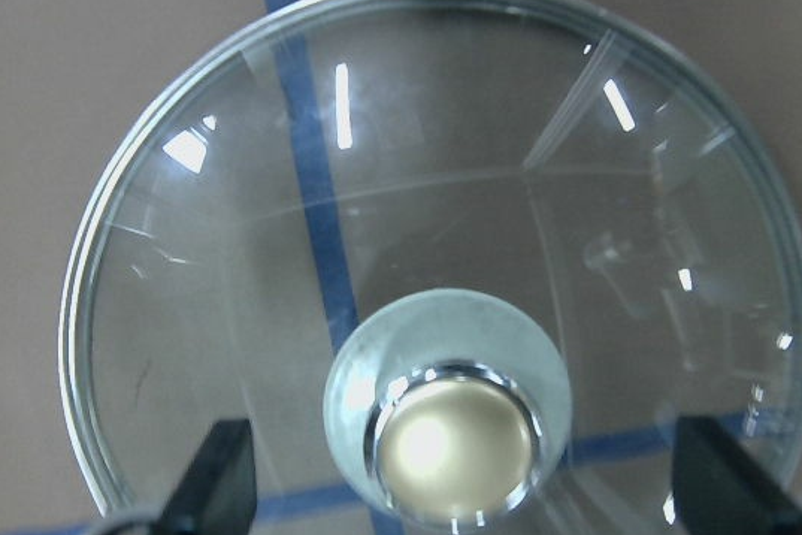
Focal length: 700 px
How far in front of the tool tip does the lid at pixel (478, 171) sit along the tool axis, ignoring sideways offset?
About 0.075 meters, forward only.
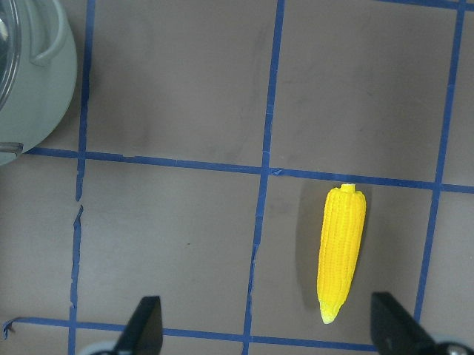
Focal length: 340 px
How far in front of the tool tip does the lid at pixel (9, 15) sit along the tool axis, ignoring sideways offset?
About 0.169 meters, forward only.
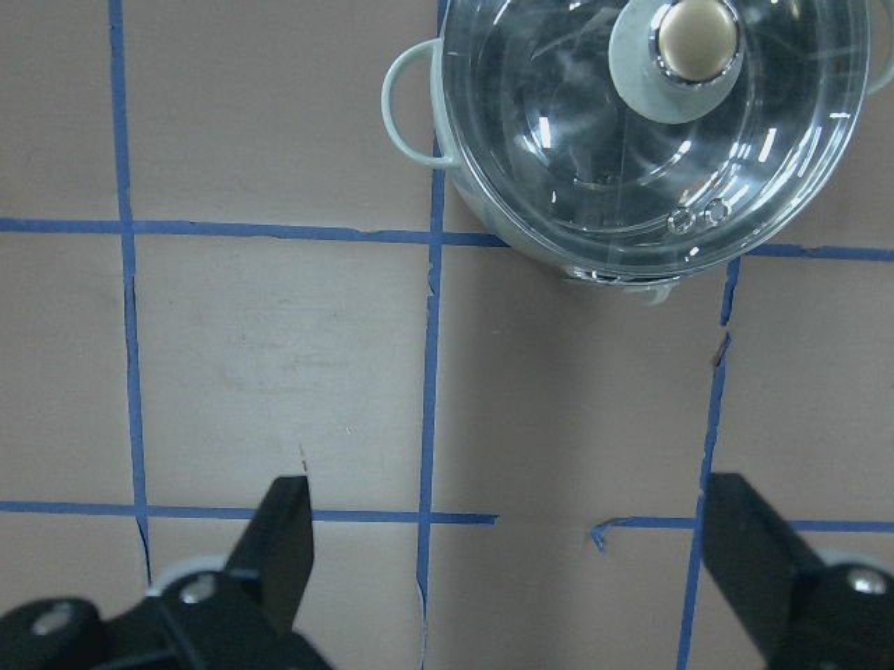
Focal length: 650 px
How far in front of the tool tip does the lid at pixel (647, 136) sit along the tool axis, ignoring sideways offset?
About 0.325 meters, forward only.
